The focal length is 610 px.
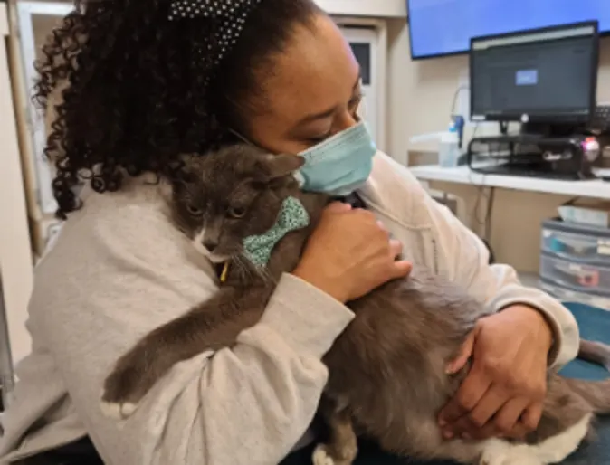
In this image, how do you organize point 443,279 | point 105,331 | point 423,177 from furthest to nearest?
point 423,177 > point 443,279 > point 105,331

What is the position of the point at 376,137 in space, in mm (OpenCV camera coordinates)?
(429, -564, 3654)

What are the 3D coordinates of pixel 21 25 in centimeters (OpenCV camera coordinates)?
(-112, -82, 243)

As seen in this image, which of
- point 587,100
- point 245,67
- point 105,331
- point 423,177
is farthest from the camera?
point 423,177

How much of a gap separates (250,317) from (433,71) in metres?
2.72

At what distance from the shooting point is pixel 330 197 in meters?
1.13

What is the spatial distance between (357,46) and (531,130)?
119 centimetres

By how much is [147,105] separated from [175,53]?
0.09 metres

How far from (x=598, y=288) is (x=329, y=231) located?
1.81 metres

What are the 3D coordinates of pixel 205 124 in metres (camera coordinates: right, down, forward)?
(-0.16, -0.18, 1.02)

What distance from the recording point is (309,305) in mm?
835

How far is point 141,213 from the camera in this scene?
0.91m

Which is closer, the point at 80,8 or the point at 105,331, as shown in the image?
the point at 105,331

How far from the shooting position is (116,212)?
899mm

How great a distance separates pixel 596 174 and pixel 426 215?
153 cm

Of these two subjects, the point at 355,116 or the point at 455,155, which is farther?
the point at 455,155

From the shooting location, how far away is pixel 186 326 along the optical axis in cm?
90

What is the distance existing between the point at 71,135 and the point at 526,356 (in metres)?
0.82

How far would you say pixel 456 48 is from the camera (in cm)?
307

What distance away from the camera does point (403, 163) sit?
12.2ft

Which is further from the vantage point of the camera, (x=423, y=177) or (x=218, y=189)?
(x=423, y=177)

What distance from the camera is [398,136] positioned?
3689 mm

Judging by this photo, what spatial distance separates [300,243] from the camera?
1.04m
